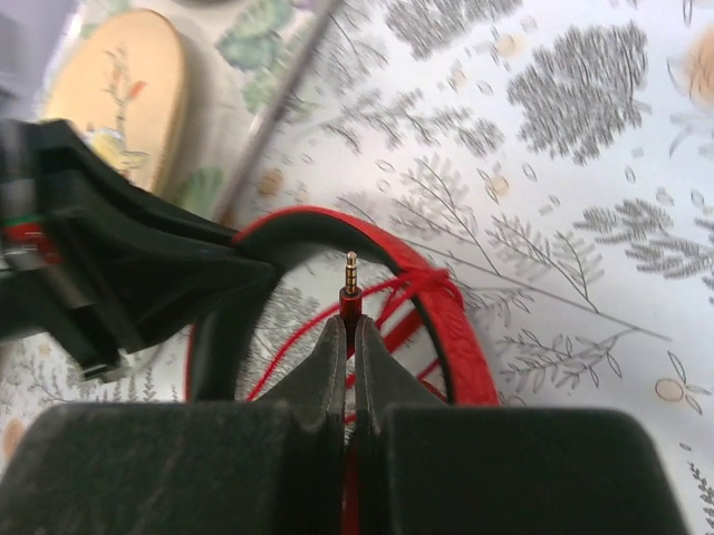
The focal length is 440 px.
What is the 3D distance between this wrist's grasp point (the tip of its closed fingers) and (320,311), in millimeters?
99

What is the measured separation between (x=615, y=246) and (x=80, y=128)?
0.42 metres

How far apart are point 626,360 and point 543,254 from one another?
0.05 m

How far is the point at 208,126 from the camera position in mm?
312

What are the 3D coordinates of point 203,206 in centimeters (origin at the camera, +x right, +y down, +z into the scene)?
(-10.6, -4.5, 30.3)

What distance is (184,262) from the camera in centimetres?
20.2

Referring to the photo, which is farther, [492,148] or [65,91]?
[65,91]

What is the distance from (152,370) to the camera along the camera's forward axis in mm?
314

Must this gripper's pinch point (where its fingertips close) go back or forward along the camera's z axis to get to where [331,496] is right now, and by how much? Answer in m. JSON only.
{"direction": "back", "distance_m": 0.089}

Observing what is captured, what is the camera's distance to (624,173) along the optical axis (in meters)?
0.18

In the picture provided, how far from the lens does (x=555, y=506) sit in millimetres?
29

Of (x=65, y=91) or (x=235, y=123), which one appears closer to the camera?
(x=235, y=123)

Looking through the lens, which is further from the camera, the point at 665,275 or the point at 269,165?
the point at 269,165

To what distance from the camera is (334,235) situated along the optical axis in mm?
202

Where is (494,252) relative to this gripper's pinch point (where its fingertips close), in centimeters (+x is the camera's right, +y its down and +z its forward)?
(6.5, -2.8, 5.3)

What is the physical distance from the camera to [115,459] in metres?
0.03

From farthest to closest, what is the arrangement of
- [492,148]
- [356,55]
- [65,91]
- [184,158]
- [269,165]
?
1. [65,91]
2. [184,158]
3. [269,165]
4. [356,55]
5. [492,148]

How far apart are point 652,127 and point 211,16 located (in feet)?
1.01

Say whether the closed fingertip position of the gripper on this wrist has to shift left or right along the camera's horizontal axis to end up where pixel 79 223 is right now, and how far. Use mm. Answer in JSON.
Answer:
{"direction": "left", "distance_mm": 96}

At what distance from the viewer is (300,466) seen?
45 millimetres

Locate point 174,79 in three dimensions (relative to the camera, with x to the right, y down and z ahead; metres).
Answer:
(-0.126, -0.133, 0.300)

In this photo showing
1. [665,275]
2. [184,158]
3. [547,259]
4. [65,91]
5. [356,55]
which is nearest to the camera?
[665,275]

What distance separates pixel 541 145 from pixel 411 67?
89 mm

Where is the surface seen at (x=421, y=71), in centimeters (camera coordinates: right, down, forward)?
(3.5, -10.9, 23.8)

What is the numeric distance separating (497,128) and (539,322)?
95 millimetres

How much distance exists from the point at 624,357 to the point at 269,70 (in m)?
0.26

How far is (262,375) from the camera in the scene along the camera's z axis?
10.27 inches
